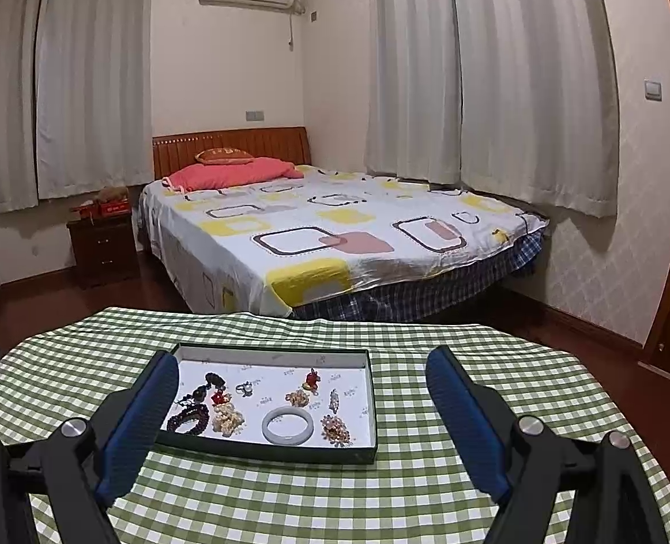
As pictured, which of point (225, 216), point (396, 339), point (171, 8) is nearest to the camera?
point (396, 339)

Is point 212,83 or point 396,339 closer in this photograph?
point 396,339

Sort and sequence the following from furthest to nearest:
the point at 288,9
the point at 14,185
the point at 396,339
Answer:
the point at 288,9, the point at 14,185, the point at 396,339

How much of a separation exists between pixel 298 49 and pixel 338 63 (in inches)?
22.38

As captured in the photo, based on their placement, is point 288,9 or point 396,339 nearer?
point 396,339

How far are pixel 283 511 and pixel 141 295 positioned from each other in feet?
6.522

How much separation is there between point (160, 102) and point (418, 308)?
95.86 inches

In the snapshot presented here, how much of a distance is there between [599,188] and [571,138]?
26.0 cm

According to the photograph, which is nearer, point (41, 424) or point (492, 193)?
point (41, 424)

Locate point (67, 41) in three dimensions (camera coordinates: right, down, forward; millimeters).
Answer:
(-1834, -1635, 1534)

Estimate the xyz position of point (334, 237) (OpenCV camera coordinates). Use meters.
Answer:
(-0.001, -0.106, 1.074)

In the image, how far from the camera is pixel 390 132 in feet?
7.190

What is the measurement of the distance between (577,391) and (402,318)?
0.623m

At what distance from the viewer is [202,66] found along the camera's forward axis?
2.370m

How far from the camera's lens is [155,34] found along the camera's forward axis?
202.2 centimetres

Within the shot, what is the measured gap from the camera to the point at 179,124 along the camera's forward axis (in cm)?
241.5

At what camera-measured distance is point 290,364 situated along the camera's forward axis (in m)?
0.580

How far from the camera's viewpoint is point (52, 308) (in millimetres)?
1704

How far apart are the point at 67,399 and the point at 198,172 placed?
205.7cm

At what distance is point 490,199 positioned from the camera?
1684mm

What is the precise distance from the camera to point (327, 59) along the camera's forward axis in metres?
2.615

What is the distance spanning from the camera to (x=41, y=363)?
0.511 metres

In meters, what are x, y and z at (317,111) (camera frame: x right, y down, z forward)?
(-0.129, -1.416, 2.896)
